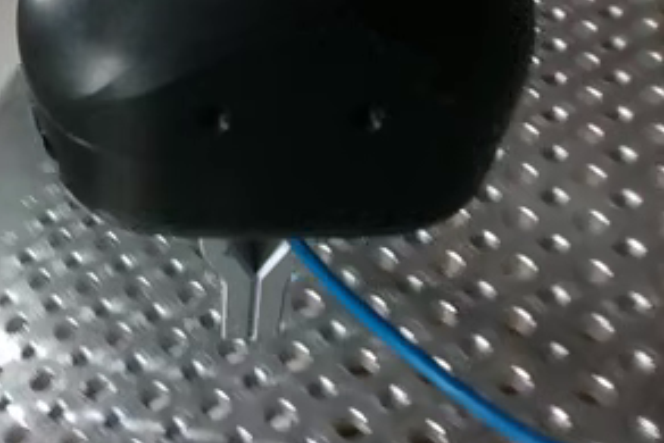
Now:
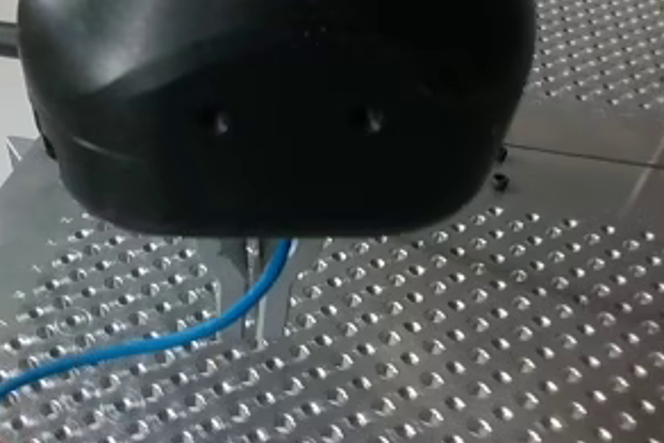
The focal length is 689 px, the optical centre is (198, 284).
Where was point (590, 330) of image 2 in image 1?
out of view
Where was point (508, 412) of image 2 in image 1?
out of view
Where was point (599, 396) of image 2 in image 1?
out of view
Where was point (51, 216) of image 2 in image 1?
out of view
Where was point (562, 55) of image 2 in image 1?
out of view
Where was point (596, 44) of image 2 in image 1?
out of view
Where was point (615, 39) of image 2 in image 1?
out of view
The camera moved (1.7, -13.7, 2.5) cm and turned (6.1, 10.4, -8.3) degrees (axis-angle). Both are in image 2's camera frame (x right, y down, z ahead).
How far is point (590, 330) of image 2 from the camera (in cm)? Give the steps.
Match in image 1: out of view, so can't triangulate
Depth: about 33.8 cm
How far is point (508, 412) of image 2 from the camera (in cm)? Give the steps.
Match in image 1: out of view, so can't triangulate
Depth: about 30.4 cm
